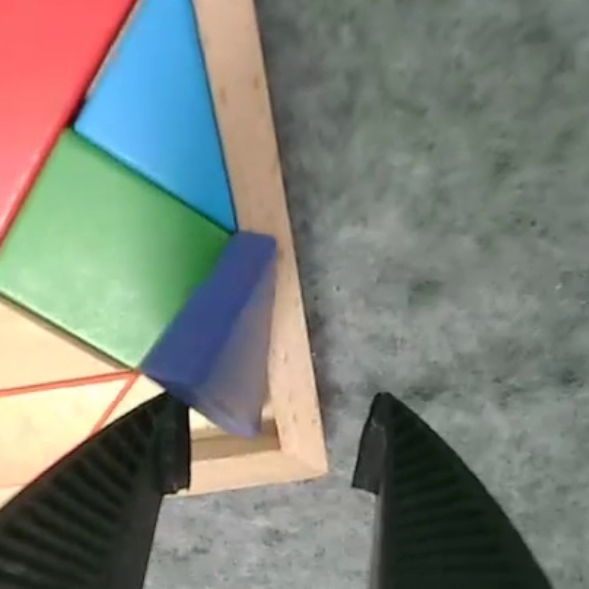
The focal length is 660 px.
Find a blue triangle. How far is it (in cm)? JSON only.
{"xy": [149, 114], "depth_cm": 12.2}
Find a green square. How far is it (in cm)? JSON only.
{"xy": [104, 255], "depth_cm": 13.3}
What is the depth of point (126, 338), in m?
0.139
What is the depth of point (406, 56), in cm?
12.0
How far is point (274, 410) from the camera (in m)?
0.151
